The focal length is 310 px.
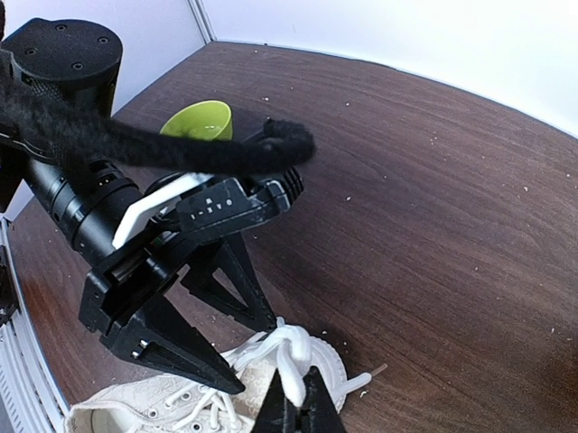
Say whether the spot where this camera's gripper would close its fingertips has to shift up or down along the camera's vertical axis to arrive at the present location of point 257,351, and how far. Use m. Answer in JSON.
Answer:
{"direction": "down", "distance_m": 0.047}

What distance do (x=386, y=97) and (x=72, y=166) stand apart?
425 millimetres

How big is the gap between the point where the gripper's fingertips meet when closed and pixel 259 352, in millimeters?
129

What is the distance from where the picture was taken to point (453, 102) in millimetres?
403

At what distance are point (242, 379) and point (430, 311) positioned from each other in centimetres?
17.5

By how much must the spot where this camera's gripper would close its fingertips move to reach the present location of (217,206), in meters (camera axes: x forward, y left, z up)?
(0.023, 0.031, 0.058)

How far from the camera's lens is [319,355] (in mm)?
208

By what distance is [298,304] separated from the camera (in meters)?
0.284

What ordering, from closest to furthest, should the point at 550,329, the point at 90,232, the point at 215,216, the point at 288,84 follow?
the point at 215,216 → the point at 90,232 → the point at 550,329 → the point at 288,84

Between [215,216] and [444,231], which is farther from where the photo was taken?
[444,231]

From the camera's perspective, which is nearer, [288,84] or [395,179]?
[395,179]

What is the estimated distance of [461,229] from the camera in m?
0.290

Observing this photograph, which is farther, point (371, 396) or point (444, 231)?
point (444, 231)

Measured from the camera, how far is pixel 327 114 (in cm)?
43.4

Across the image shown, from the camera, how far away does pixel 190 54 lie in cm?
71.3

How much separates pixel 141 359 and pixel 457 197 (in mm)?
334

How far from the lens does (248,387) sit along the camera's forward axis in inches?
8.57

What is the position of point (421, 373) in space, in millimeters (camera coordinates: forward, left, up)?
(224, -110, -137)

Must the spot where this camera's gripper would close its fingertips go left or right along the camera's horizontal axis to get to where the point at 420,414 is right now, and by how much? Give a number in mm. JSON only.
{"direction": "right", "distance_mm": 104}

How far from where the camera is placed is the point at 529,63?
323 mm

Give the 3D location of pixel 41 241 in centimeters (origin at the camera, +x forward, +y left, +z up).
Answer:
(42.1, 45.5, -4.8)

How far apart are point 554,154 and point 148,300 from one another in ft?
1.587

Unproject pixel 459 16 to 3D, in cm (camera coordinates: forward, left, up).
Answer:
(35.1, -25.2, 30.2)

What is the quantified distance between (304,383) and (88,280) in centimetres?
10.9

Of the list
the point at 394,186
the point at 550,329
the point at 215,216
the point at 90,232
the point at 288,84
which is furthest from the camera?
the point at 288,84

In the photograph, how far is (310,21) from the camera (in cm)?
53.5

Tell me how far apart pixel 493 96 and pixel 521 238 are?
26.5 centimetres
